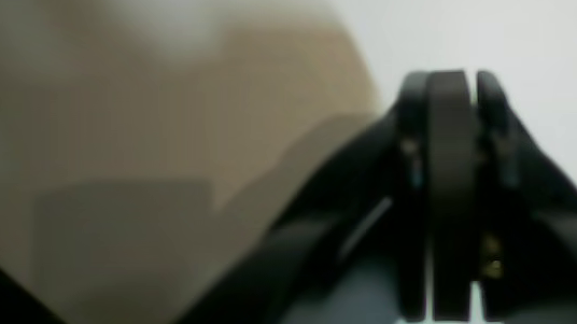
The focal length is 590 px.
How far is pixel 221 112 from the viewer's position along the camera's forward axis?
0.177 meters

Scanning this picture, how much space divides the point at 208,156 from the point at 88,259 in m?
0.044

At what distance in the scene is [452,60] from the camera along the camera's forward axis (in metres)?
0.155

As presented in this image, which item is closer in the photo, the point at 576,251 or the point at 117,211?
the point at 576,251

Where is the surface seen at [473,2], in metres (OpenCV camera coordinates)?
(0.051, -0.044, 0.155)

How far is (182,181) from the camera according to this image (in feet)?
0.585

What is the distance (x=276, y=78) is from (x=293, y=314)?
11.2cm

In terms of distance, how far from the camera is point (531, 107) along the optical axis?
14.5 centimetres

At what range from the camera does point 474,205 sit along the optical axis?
89 millimetres

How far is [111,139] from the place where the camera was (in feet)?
0.617

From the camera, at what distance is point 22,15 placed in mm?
205

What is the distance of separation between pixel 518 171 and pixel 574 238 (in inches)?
0.68

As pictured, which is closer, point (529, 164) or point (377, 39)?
point (529, 164)

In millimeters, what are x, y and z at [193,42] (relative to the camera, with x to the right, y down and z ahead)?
(-26, -35, 183)

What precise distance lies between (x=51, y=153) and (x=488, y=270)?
0.144 meters

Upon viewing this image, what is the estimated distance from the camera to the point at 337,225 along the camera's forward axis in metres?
0.080

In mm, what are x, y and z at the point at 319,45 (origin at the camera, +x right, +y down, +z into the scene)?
(9, -33, 169)

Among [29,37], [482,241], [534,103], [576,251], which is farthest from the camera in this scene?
[29,37]

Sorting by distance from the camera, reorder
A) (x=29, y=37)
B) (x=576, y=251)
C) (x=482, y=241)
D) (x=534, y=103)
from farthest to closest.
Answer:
(x=29, y=37) → (x=534, y=103) → (x=482, y=241) → (x=576, y=251)

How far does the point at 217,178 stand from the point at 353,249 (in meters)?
0.099

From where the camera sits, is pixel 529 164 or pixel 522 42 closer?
pixel 529 164

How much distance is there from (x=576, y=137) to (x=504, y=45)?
0.104ft

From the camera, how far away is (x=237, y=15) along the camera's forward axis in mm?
180
